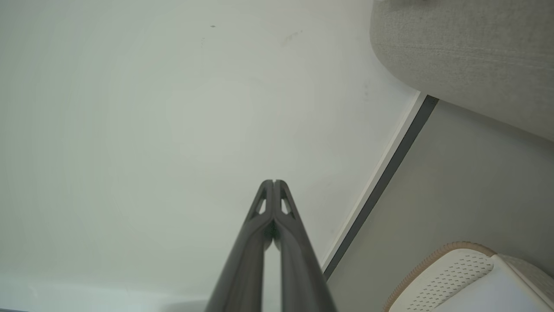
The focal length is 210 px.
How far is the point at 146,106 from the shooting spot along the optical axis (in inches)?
20.01

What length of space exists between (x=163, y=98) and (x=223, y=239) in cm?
50.5

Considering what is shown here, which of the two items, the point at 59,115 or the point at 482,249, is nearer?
the point at 482,249

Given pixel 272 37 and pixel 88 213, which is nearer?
pixel 272 37

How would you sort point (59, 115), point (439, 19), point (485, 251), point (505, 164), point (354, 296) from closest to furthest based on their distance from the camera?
point (439, 19), point (485, 251), point (505, 164), point (59, 115), point (354, 296)

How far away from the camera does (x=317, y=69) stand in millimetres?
497

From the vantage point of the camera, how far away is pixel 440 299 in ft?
1.38

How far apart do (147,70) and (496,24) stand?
0.57 meters

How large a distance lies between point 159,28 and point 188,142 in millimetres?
257

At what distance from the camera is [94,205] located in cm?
64.2

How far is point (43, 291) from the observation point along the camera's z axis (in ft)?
2.77

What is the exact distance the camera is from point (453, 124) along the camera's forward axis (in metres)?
0.51

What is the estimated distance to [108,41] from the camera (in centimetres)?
43.1

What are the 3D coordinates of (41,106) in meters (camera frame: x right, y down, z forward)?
(-0.558, -0.156, 0.480)

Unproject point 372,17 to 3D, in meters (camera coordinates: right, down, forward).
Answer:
(0.159, -0.249, 0.331)

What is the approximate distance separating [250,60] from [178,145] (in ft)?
0.95

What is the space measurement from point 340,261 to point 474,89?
82.8 cm

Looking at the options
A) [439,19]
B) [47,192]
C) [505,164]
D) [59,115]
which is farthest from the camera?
[47,192]

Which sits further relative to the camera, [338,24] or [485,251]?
[338,24]

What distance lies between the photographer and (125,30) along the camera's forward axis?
0.42 meters

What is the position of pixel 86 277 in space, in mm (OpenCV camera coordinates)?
(-755, 429, 818)

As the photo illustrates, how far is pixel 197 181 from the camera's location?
631mm

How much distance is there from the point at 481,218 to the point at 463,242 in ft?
0.56
